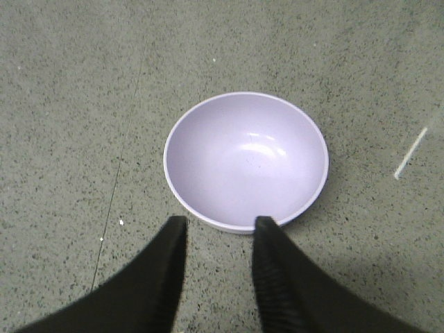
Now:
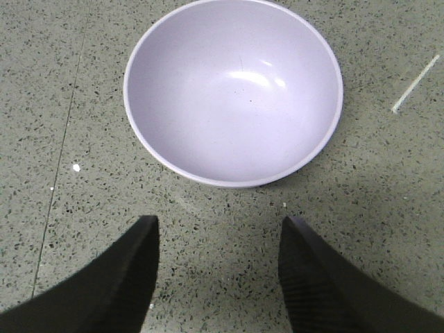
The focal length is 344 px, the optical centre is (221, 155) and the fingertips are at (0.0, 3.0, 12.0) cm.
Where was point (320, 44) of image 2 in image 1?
[309, 122]
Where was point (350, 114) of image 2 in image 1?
[341, 176]
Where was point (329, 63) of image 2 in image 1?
[317, 137]
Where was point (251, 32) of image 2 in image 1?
[257, 115]
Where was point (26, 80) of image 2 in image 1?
[83, 155]
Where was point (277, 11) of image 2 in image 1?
[275, 100]
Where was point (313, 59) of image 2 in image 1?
[304, 134]
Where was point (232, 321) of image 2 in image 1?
out of view
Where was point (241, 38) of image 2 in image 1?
[250, 120]
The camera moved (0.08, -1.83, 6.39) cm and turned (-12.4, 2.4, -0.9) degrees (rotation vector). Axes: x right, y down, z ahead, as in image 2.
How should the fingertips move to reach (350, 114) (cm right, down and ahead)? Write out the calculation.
Same point in image 1: (341, 176)
Lens distortion: small
Without the rotation = (341, 176) rotated by (12.4, -2.4, 0.9) degrees = (326, 103)
Shift in x = 326 - 350 = -24 px
Pixels from centre = 326 - 221 = 105 px
Depth = (focal length * move right - pixels from centre * move ahead) / shift = (344 * 0.08 - 105 * 6.39) / (-24) = (27.52 - 670.95) / (-24) = -643.43 / (-24) = 26.8 cm
Right of the camera = (x - centre x) * depth / focal length = (350 - 221) * 26.8 / 344 = 10.1 cm
Down from the camera = (y - centre y) * depth / focal length = (114 - 155) * 26.8 / 344 = -3.2 cm
Offset = (right, down, depth) - fingertips = (10.1, -3.2, 26.8) - (0.0, 3.0, 12.0) = (10.1, -6.2, 14.8) cm
Is that point where the fingertips would close? no
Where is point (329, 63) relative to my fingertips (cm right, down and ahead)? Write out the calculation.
Same point in image 1: (317, 137)
Lens distortion: small
Without the rotation = (317, 137) rotated by (12.4, -2.4, 0.9) degrees = (306, 62)
Shift in x = 306 - 329 = -23 px
Pixels from centre = 306 - 221 = 85 px
Depth = (focal length * move right - pixels from centre * move ahead) / shift = (344 * 0.08 - 85 * 6.39) / (-23) = (27.52 - 543.15) / (-23) = -515.63 / (-23) = 22.4 cm
Right of the camera = (x - centre x) * depth / focal length = (329 - 221) * 22.4 / 344 = 7.0 cm
Down from the camera = (y - centre y) * depth / focal length = (63 - 155) * 22.4 / 344 = -6.0 cm
Offset = (right, down, depth) - fingertips = (7.0, -6.0, 22.4) - (0.0, 3.0, 12.0) = (7.0, -9.0, 10.4) cm
Is that point where the fingertips would close? no
